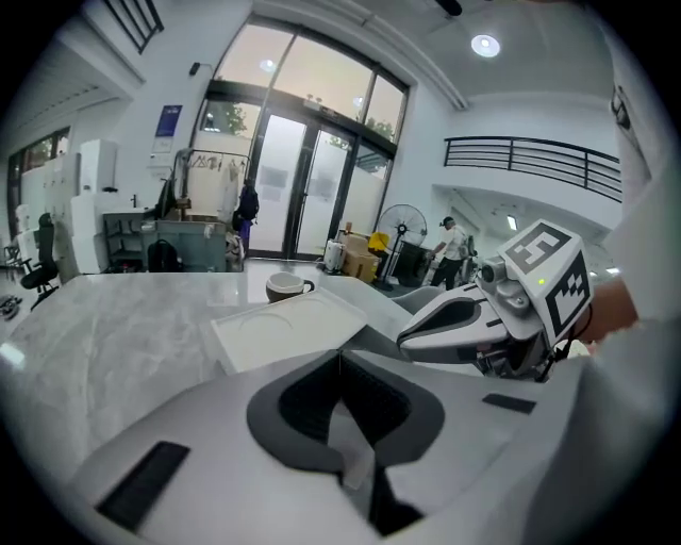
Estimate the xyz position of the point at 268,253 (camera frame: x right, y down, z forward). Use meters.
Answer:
(-1.245, -0.319, 2.713)

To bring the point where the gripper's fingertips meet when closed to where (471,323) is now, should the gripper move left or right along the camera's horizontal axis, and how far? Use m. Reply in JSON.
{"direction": "right", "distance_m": 0.119}

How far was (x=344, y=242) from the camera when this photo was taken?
273.6 centimetres

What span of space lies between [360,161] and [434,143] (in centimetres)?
207.2

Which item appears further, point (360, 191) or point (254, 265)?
point (360, 191)

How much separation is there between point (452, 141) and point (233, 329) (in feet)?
17.094

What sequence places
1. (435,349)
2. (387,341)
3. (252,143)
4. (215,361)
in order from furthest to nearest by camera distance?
(252,143) → (387,341) → (215,361) → (435,349)

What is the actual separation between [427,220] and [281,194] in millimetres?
3476

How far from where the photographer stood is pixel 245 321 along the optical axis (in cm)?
21.7

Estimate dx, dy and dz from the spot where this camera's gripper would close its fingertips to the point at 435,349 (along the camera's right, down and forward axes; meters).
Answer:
(0.083, 0.020, 0.020)

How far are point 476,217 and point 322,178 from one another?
5953 millimetres

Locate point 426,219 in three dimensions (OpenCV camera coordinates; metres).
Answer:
(2.214, -1.326, 3.708)

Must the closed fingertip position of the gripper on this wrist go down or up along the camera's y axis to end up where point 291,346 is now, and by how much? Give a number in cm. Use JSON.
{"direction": "down", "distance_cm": 5.0}

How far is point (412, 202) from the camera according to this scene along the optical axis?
328.3cm

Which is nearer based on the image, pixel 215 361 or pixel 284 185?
pixel 215 361

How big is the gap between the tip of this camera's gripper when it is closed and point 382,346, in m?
0.226

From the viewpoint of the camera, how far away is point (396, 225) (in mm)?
2673

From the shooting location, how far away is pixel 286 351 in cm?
19.5

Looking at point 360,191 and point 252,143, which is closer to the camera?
point 252,143

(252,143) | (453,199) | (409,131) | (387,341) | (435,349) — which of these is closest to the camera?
(435,349)

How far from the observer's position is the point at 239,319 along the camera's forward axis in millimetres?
216

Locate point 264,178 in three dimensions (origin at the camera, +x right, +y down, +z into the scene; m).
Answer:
(-1.157, -1.455, 2.169)

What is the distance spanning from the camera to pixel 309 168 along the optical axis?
240.4 centimetres

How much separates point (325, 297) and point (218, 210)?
2334mm

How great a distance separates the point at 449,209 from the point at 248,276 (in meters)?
5.338

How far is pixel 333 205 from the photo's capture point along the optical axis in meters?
2.883

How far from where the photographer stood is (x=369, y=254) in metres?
2.920
